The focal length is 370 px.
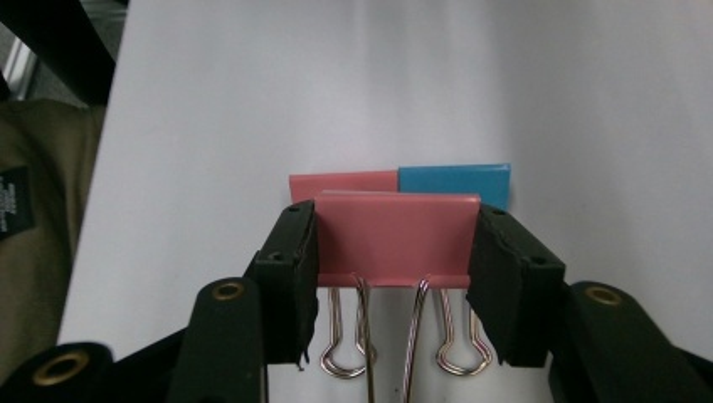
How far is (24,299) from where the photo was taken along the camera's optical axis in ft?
0.663

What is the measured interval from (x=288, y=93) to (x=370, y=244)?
11.5 cm

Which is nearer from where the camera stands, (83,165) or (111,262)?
(111,262)

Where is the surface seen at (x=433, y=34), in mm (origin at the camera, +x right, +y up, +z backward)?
(38, 84, -180)

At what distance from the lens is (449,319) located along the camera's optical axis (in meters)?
0.133

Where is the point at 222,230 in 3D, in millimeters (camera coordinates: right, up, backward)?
(-56, -12, -153)

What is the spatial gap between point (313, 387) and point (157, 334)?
64 millimetres

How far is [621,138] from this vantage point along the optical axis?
0.510 ft

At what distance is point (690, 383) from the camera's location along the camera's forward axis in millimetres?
48

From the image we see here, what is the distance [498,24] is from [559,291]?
0.525 ft

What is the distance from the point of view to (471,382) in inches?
5.05

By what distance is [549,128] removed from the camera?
0.523 feet

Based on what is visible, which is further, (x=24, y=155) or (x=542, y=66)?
(x=24, y=155)

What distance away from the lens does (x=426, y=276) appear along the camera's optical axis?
0.280 feet

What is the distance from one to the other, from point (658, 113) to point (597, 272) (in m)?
0.080

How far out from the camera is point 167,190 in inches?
6.30
